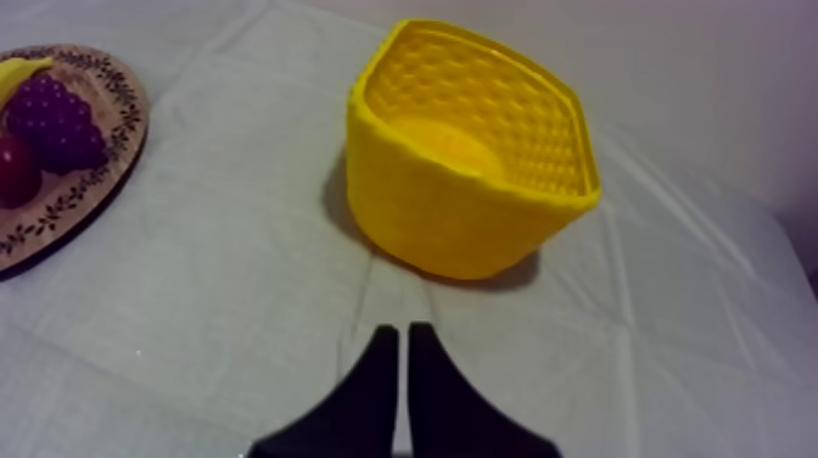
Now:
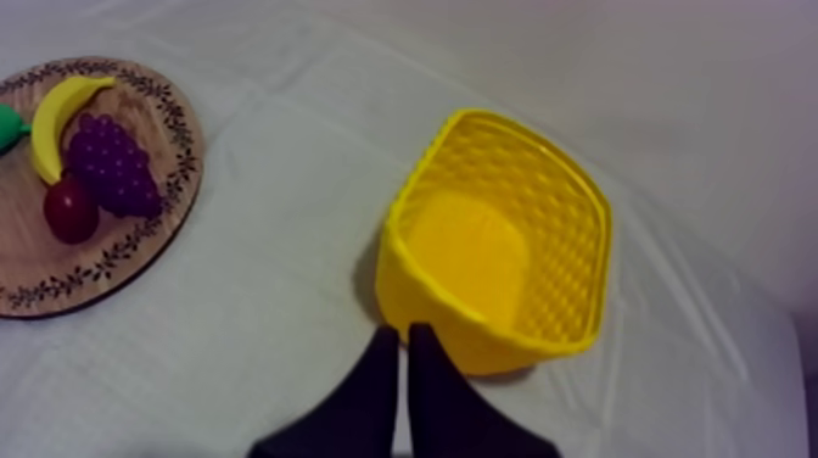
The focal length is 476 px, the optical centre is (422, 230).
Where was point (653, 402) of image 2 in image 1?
[669, 298]
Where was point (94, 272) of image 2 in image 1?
[37, 227]
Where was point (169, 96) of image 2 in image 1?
[109, 66]
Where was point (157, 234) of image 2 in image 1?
[104, 181]
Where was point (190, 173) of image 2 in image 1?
[135, 124]
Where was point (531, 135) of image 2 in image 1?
[480, 39]
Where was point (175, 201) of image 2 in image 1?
[122, 149]
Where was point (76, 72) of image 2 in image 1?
[13, 58]
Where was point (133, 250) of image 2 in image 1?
[78, 199]
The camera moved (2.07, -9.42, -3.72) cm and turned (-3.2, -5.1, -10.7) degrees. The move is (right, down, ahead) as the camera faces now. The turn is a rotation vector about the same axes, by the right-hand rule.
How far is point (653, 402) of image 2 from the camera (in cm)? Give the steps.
Same point in image 1: (669, 298)
Lens distortion: too large to triangulate
Depth: about 44.7 cm
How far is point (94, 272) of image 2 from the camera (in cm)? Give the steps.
Same point in image 1: (37, 227)
Lens distortion: too large to triangulate
Depth: about 29.7 cm
